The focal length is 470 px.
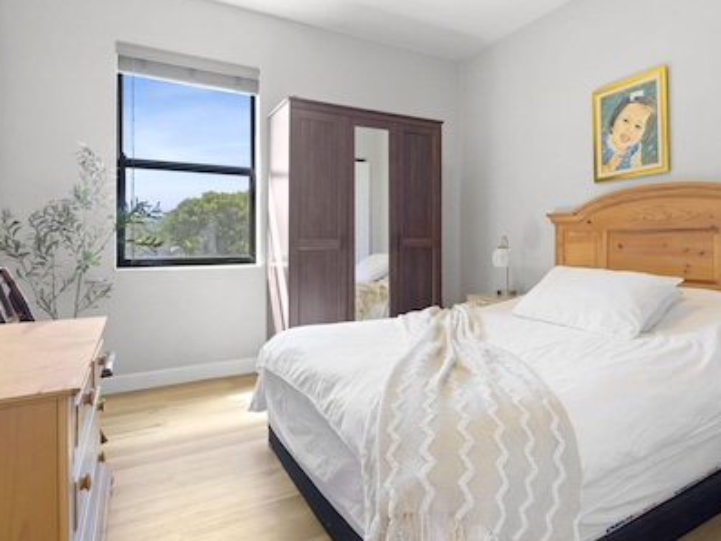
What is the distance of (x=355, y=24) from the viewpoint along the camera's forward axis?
3.79 metres

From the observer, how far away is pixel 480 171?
424 centimetres

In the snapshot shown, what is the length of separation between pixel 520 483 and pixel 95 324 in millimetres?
1476

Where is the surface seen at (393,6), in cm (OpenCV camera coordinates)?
(27, -204, 344)

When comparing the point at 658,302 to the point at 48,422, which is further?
the point at 658,302

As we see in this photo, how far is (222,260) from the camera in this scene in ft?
13.0

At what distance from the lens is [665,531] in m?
1.45

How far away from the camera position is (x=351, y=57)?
4.03 meters

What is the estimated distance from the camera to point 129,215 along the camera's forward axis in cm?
362

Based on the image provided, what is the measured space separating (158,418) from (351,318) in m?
1.35

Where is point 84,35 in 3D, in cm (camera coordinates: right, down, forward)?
(-180, -159, 336)

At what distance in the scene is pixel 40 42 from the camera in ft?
10.8

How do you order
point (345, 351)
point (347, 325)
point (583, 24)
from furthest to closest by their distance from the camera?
point (583, 24)
point (347, 325)
point (345, 351)

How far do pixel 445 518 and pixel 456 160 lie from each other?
391cm

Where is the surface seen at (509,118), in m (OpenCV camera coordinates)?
(1.33, -1.34, 3.85)

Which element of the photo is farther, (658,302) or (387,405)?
(658,302)

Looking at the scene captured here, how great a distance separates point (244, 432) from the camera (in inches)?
111

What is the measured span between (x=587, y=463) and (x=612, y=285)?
1.26 metres

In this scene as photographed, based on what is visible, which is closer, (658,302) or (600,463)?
(600,463)

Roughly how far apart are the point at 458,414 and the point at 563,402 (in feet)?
1.10

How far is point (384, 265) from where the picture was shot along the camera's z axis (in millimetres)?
3737

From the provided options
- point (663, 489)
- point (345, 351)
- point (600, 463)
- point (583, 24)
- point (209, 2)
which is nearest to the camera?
point (600, 463)

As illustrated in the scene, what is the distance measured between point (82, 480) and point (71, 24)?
126 inches
